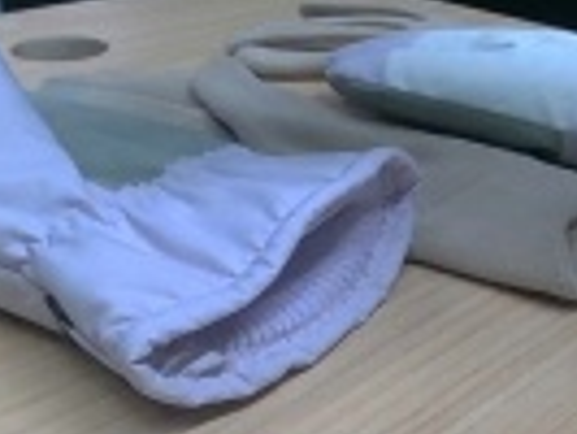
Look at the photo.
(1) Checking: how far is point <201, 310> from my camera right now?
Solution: It's roughly 0.205m from the lens.
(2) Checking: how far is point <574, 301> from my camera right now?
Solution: It's roughly 0.269m from the lens.
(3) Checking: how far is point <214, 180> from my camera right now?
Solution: It's roughly 0.246m from the lens.
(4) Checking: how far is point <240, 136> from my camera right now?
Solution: It's roughly 0.345m from the lens.
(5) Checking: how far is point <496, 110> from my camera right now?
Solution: It's roughly 0.347m from the lens.
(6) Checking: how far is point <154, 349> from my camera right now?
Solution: It's roughly 0.207m from the lens.
